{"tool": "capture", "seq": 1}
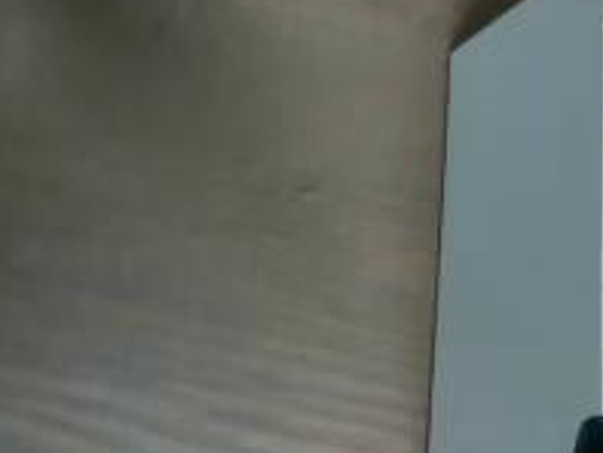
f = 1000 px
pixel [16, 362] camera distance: 32.0 cm
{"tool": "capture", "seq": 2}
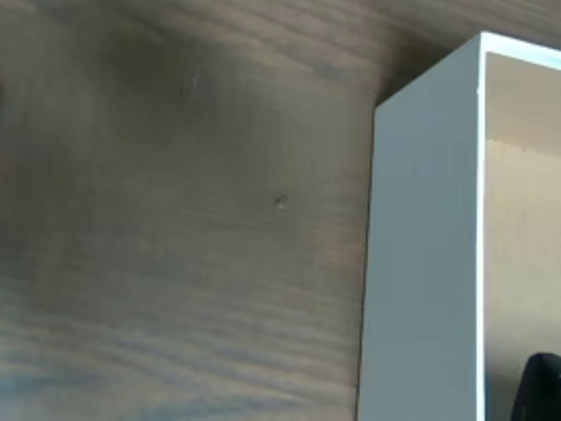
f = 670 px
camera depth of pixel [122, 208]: 33.5 cm
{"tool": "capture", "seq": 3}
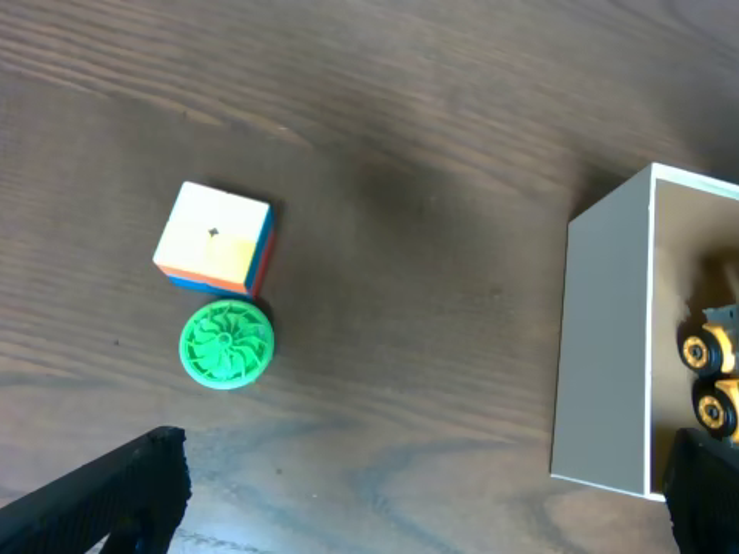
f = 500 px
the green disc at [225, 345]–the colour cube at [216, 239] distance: 6.1 cm
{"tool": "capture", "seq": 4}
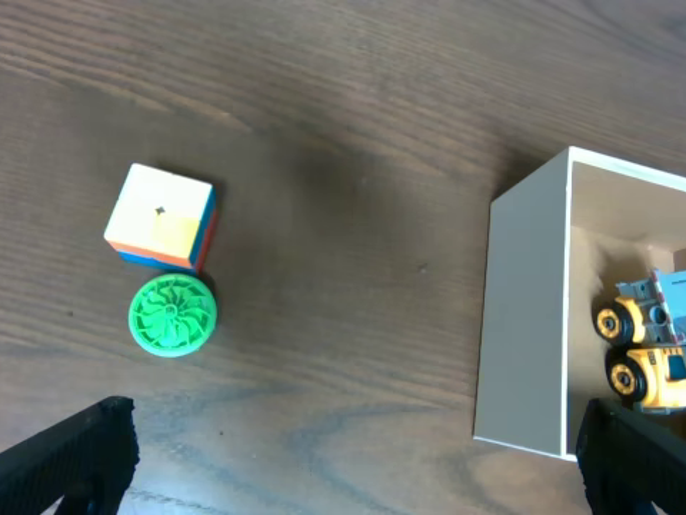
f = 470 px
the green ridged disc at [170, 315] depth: 28.6 cm
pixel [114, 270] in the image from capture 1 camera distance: 33.7 cm
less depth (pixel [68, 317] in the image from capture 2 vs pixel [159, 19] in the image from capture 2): pixel [68, 317] in the image from capture 2
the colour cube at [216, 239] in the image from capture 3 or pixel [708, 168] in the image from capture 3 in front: the colour cube at [216, 239] in the image from capture 3
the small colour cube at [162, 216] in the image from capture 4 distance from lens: 27.6 cm
